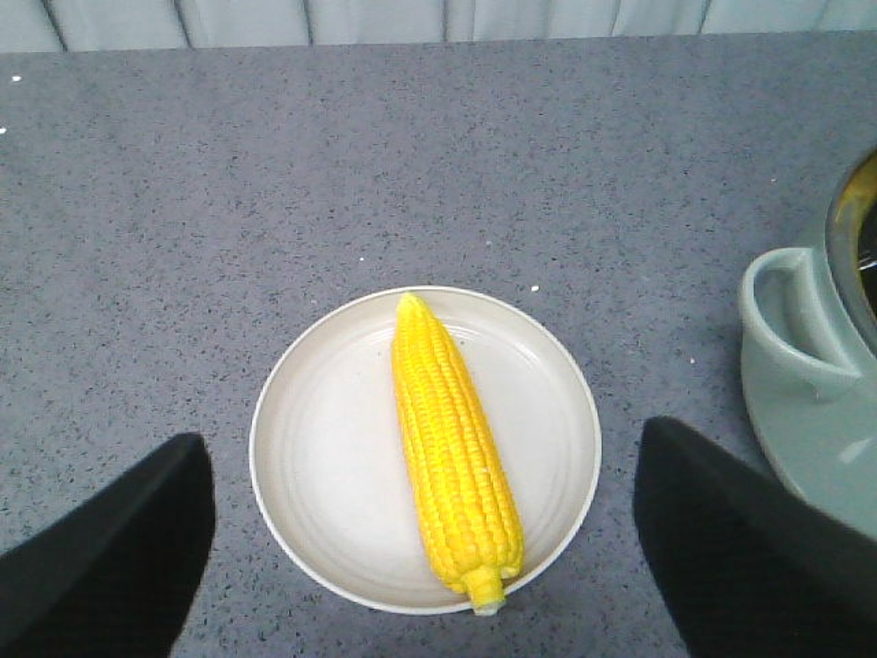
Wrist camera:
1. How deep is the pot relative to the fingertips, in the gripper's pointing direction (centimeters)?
18.9
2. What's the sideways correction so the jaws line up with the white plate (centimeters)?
5.2 to the left
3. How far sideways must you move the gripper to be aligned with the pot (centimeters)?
17.8 to the right
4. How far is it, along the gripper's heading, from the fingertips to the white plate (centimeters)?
23.2
